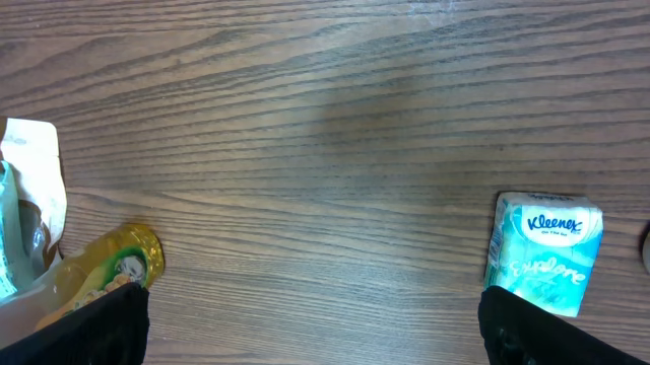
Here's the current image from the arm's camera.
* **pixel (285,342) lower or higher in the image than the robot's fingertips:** lower
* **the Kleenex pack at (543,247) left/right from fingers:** right by 5.1 inches
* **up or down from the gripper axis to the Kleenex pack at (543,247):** down
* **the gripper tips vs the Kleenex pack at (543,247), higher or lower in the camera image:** lower
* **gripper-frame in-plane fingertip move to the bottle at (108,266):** left by 6.2 inches, down by 3.4 inches
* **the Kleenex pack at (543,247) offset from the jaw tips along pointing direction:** 3.4 inches
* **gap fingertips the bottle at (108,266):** 8.5 inches
